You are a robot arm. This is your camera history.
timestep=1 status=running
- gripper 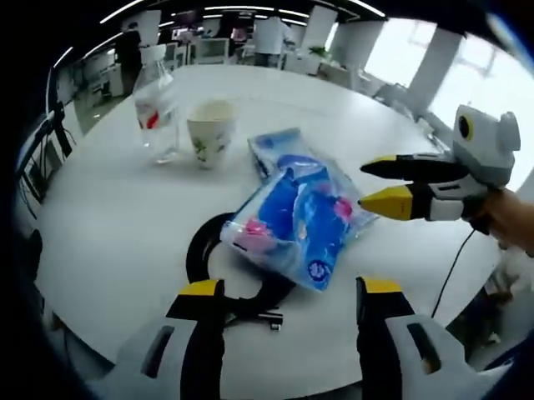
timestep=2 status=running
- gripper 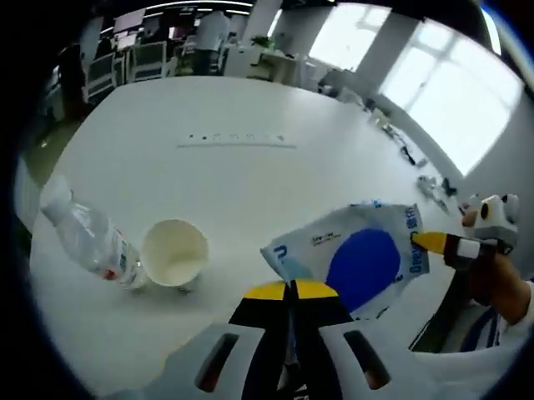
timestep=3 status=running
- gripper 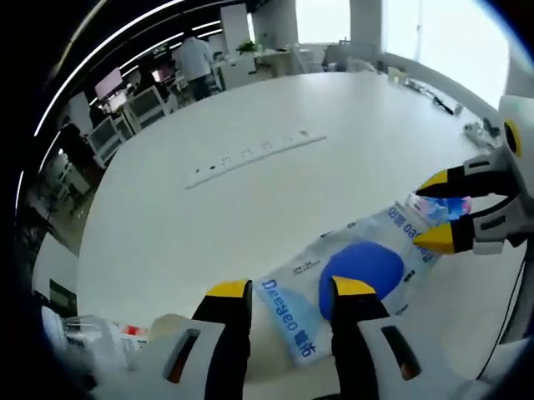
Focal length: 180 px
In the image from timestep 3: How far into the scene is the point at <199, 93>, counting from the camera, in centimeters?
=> 189.0 centimeters
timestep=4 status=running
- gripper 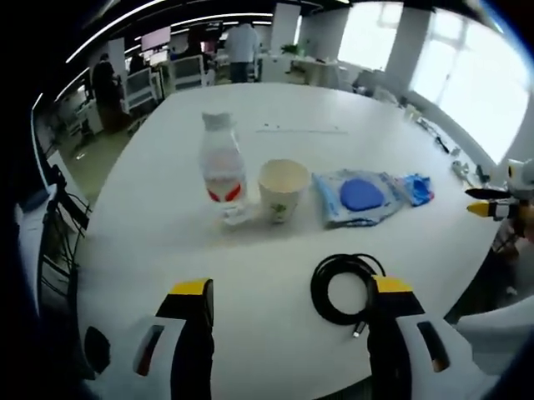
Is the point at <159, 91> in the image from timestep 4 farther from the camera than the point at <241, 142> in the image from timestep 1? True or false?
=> True
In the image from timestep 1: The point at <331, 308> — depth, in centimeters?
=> 15.8 centimeters
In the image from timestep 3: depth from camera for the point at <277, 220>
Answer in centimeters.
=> 23.4 centimeters
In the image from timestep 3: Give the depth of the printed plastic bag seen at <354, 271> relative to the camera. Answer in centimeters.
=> 17.1 centimeters
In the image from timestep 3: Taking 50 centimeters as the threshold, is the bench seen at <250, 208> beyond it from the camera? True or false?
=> False
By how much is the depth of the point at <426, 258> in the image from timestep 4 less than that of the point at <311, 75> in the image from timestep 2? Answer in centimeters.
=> 219.4 centimeters
